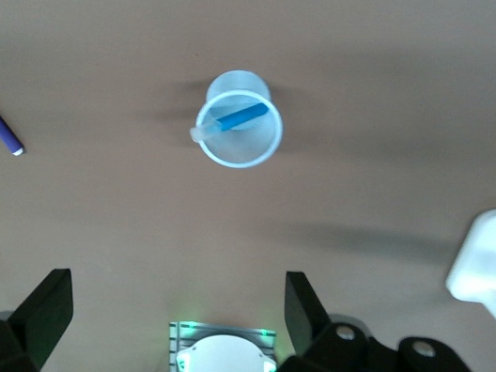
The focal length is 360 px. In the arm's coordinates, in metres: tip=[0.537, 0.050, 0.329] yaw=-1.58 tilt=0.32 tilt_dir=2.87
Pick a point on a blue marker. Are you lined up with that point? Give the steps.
Blue marker: at (200, 132)
Going straight down, the gripper lands at: (213, 109)
Gap right in the image ≈ -0.013 m
Gap up in the image ≈ -0.025 m
Image right, in the arm's axes = (cos(yaw), sin(yaw)) = (cos(-1.58), sin(-1.58)) = (-0.009, -1.000)
Image up, in the arm's axes = (-sin(yaw), cos(yaw)) = (1.000, -0.009)
Move = gap right × image right + gap up × image up = -0.013 × (-0.009, -1.000) + (-0.025) × (1.000, -0.009) = (-0.025, 0.013) m
Goal = tip + move = (0.537, 0.050) + (-0.025, 0.013) = (0.512, 0.063) m
Length of the move = √((-0.025)² + 0.013²) = 0.028 m
Lined up (within 0.02 m)? 0.028 ≥ 0.02, so no
